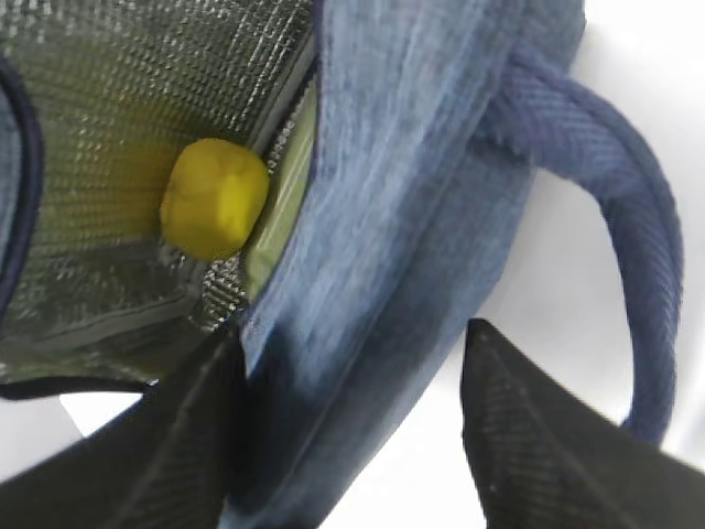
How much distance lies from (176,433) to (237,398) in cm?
3.3

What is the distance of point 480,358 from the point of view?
0.102m

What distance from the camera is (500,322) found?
9.35 inches

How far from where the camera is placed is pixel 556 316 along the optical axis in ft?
0.720

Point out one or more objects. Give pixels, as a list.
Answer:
- lemon [214,198]

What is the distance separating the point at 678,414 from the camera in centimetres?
18.1

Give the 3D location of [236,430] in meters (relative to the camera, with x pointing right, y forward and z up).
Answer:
(-0.024, 0.109, -0.037)

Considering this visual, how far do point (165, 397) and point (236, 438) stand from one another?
1.13 inches

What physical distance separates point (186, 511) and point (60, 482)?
2.3 cm

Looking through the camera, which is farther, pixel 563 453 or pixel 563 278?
pixel 563 278

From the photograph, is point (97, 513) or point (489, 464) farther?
point (489, 464)

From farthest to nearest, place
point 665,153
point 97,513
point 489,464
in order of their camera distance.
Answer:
point 665,153
point 489,464
point 97,513

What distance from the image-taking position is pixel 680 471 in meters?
0.066

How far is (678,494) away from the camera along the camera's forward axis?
6.1 centimetres

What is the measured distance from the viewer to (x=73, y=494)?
2.39 inches

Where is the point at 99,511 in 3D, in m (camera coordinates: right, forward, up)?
(-0.027, 0.057, -0.028)

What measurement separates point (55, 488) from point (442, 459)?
0.208 meters

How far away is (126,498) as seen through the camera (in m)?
0.060
